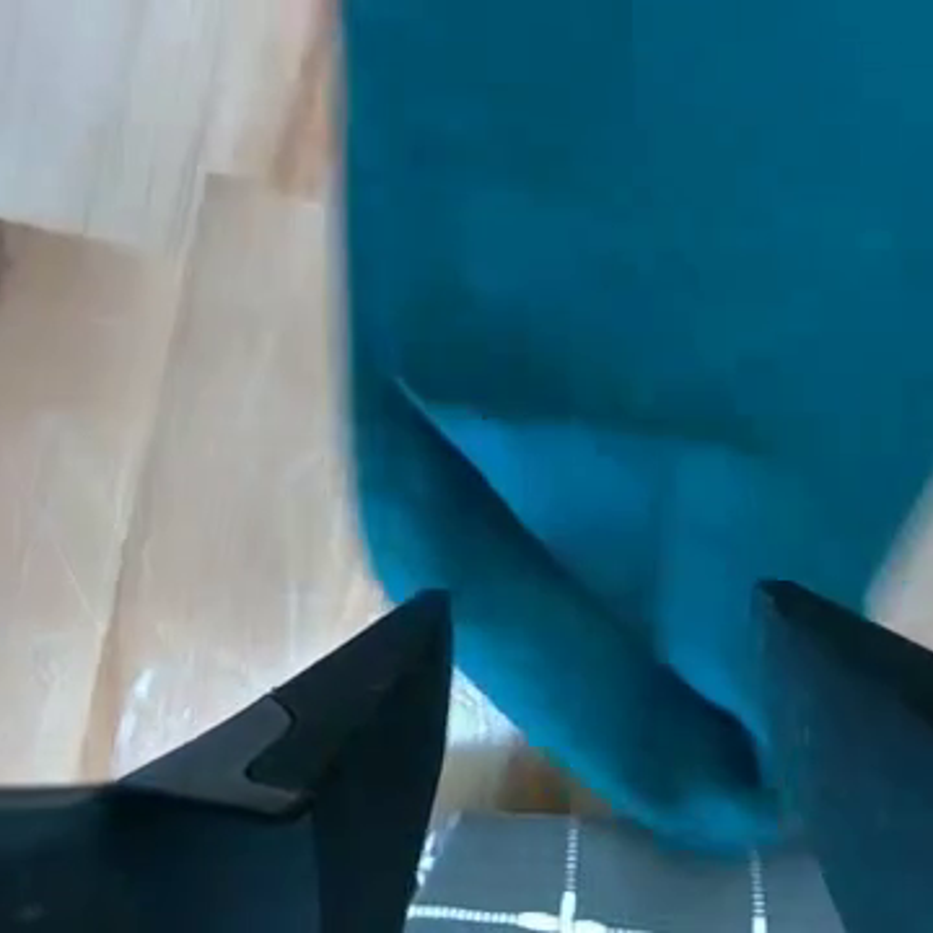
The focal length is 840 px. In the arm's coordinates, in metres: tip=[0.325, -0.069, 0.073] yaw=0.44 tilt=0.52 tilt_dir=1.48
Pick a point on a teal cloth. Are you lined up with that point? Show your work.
Teal cloth: pixel (703, 203)
Where the gripper would land: (483, 593)
Offset right in the image ≈ 0.054 m
Offset up in the image ≈ 0.093 m
Image right, in the arm's axes = (cos(yaw), sin(yaw)) = (cos(0.44), sin(0.44)) = (0.905, 0.426)
Image up, in the arm's axes = (-sin(yaw), cos(yaw)) = (-0.426, 0.905)
Move = offset right × image right + offset up × image up = 0.054 × (0.905, 0.426) + 0.093 × (-0.426, 0.905) = (0.009, 0.107) m
Goal = tip + move = (0.325, -0.069) + (0.009, 0.107) = (0.334, 0.038) m
Distance to move = √(0.009² + 0.107²) = 0.107 m
Lined up (within 0.02 m)? 0.107 ≥ 0.02, so no
